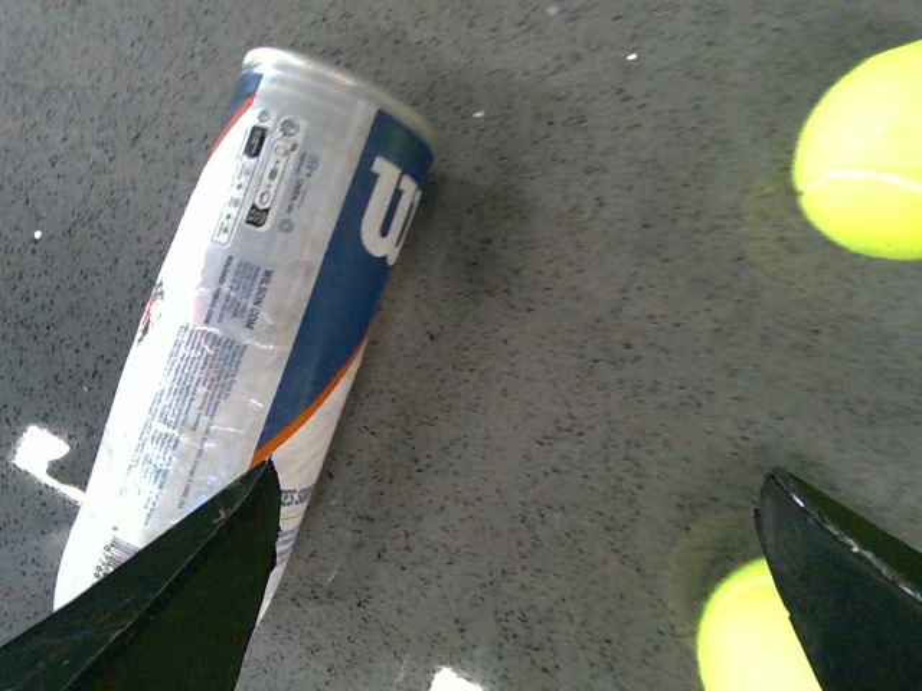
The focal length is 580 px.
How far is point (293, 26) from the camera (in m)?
0.271
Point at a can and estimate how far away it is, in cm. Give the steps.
Location: (245, 356)
Edges: (141, 318), (346, 393)
Apparent size = sqrt((346 - 141)^2 + (393 - 318)^2) = 218 px
Actual size ≈ 7.6 cm
Distance from the camera = focal length * actual size / apparent size = 580 * 7.6 / 218 = 20.2 cm
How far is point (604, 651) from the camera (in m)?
0.223
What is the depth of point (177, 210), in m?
0.276
